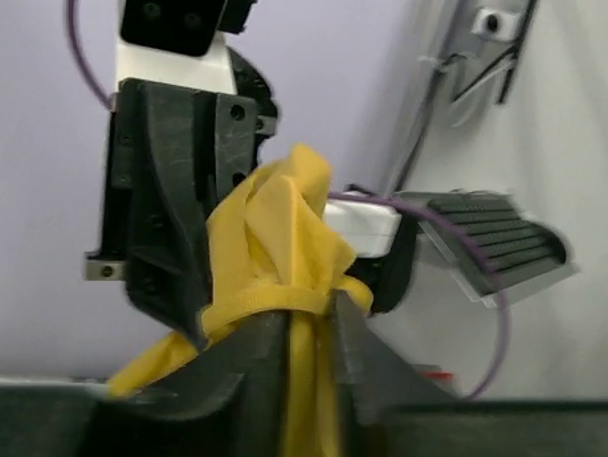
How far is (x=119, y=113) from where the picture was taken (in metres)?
0.231

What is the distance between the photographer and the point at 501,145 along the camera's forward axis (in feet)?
2.731

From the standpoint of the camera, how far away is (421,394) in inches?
2.95

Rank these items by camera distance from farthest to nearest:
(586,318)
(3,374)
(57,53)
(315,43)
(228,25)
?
(586,318), (3,374), (315,43), (57,53), (228,25)

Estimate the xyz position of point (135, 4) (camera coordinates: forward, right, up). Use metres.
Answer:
(0.226, -0.072, 0.096)

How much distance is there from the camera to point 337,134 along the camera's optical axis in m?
0.721

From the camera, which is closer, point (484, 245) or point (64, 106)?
point (64, 106)

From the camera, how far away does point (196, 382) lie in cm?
8.2

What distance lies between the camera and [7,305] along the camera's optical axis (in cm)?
70.2

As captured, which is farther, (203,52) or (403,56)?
(403,56)

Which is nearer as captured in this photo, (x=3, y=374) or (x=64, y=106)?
(x=64, y=106)

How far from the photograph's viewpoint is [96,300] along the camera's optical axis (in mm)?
736

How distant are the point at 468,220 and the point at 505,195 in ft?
0.669

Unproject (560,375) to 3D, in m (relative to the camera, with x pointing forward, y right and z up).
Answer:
(1.103, 0.566, -0.324)

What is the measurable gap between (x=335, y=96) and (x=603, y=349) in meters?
0.858

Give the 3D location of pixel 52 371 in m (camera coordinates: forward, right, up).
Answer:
(0.756, -0.361, -0.206)

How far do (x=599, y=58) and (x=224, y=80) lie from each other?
783 millimetres

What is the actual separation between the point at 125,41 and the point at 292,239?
0.158 metres

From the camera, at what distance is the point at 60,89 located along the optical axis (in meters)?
0.621

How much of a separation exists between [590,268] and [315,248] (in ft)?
3.355

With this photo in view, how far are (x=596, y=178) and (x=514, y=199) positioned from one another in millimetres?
173

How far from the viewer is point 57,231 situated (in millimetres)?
684

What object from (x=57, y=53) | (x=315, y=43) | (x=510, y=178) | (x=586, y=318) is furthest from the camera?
(x=586, y=318)
